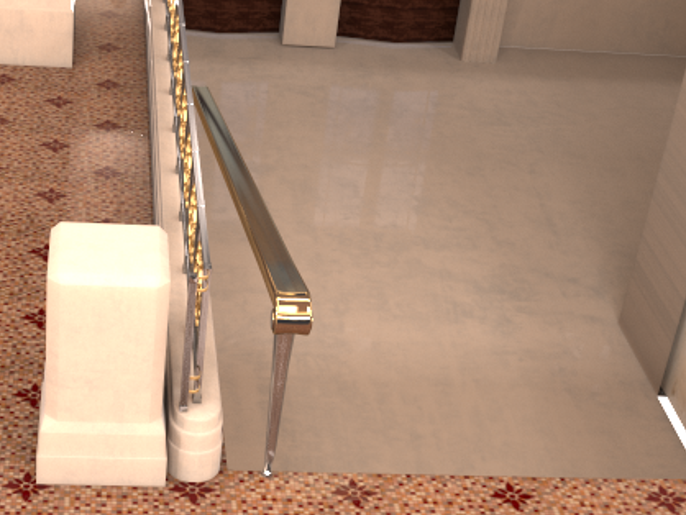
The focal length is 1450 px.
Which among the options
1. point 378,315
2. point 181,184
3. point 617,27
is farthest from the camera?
point 617,27

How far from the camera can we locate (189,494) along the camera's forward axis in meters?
4.91

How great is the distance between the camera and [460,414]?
1081cm

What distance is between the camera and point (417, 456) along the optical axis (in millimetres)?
10280

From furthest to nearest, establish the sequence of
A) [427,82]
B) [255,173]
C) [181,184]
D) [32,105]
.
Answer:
[427,82] > [255,173] > [32,105] > [181,184]

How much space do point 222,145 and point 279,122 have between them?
7.98m

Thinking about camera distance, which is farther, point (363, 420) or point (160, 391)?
point (363, 420)

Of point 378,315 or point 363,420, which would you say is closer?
point 363,420

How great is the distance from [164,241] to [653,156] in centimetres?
1129

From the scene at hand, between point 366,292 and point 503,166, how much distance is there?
3.13m

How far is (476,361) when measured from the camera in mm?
11478

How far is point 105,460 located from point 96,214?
1989 mm

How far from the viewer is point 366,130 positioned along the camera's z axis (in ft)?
49.6

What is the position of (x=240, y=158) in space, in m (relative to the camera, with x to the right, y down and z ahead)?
(-0.48, -0.46, 6.81)

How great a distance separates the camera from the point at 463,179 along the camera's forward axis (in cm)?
1437

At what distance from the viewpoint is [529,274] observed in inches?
505

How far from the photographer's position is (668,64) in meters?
17.8

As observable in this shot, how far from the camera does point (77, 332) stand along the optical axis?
460 centimetres

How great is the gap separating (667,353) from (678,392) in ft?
1.02

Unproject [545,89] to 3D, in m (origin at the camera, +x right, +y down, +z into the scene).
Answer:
(2.28, -1.89, 16.69)

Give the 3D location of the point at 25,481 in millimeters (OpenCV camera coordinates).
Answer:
(-1087, 766, 4856)

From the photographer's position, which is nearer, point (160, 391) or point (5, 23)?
point (160, 391)

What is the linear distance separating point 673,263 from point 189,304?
716cm
